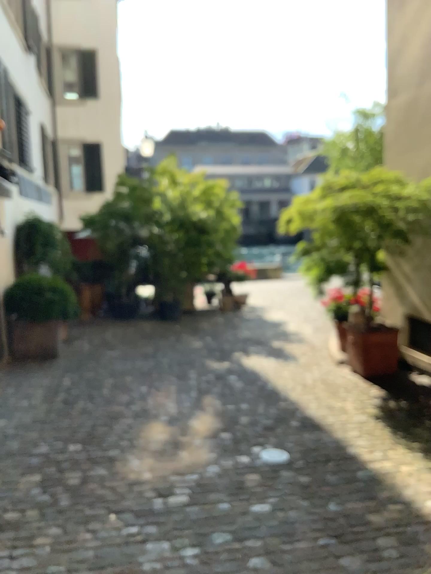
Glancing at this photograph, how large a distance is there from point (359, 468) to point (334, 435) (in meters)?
0.58

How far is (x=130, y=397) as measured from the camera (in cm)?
483

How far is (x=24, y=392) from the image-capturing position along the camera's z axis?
4938 mm

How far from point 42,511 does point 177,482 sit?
2.60 feet

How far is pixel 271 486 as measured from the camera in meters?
2.95

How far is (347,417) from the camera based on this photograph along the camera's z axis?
4129 mm

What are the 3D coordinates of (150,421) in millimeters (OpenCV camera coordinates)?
(-559, 1156, 4129)

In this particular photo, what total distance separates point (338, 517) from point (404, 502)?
45cm

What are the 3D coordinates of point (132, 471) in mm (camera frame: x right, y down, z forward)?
(-549, 1216, 3188)

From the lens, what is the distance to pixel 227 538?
2.42 meters

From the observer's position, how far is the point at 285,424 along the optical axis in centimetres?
405

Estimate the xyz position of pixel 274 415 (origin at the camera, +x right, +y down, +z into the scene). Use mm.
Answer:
(505, 1140, 4285)

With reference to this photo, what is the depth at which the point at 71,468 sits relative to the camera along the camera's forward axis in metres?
3.23

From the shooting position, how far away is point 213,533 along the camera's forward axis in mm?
2465

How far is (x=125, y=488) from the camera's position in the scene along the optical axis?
2941 millimetres
